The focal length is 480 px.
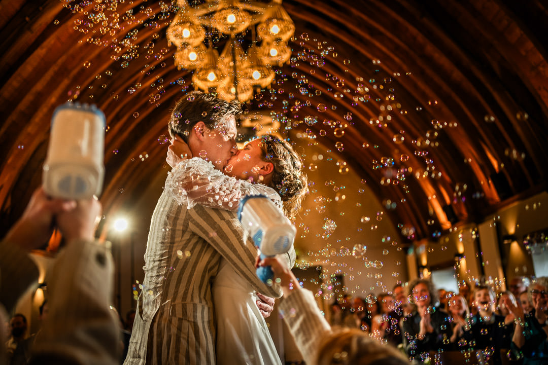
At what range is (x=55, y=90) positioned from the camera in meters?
8.02

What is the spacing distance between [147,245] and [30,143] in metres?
7.02

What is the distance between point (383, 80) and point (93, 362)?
11133mm

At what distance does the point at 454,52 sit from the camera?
8.40m

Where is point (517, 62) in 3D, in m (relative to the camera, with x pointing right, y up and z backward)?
(3.77, 1.86, -7.44)

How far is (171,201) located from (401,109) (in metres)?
9.49

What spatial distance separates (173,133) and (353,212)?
13056 mm

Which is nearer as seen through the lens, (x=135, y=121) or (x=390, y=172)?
(x=390, y=172)

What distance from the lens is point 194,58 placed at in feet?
20.0

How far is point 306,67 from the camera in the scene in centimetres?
1183

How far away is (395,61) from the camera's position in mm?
9773

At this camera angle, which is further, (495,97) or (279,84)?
(279,84)

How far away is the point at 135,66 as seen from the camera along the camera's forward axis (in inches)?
367

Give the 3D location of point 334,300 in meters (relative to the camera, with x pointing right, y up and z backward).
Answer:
(1.54, -3.02, -12.30)

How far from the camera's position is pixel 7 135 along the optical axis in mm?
7836

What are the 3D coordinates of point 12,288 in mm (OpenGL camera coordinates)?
(-580, -236, -1065)

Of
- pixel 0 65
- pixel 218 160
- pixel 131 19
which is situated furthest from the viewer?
pixel 131 19

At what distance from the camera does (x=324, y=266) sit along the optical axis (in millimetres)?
14680

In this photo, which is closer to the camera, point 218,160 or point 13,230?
point 13,230

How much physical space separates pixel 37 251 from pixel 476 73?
866 cm

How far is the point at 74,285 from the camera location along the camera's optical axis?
2.81ft

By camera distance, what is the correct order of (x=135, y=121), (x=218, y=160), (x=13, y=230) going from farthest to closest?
(x=135, y=121) → (x=218, y=160) → (x=13, y=230)

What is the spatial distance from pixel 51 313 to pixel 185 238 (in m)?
1.17
